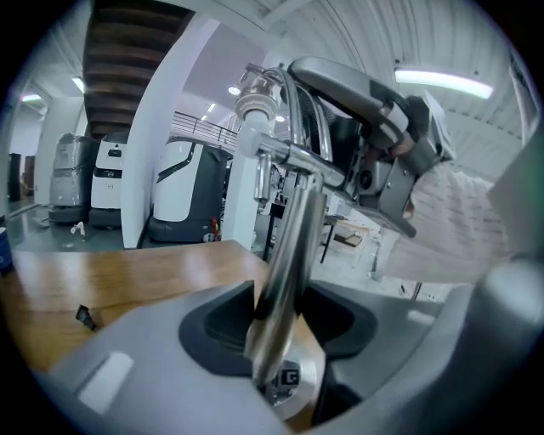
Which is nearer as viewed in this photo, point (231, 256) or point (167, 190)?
point (231, 256)

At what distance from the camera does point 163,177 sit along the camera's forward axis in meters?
0.858

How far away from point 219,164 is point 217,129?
4878 mm

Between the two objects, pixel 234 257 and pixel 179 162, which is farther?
pixel 179 162

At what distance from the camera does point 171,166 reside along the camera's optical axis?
0.864 meters

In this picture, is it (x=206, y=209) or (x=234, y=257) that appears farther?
(x=206, y=209)

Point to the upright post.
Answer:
(285, 271)

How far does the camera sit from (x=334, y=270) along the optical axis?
1.925 metres

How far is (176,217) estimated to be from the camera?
973 mm

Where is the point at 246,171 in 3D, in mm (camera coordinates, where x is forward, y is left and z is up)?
(903, 201, 343)

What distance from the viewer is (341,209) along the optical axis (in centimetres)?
497.1

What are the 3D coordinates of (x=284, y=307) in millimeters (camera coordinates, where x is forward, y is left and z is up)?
(74, -7, -59)

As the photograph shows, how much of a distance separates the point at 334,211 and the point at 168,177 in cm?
550.6

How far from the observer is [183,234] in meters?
1.036

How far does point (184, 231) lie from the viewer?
1.038m

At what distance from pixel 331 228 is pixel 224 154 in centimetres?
171.8

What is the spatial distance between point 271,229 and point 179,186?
39.66 inches

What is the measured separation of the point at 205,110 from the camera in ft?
13.444
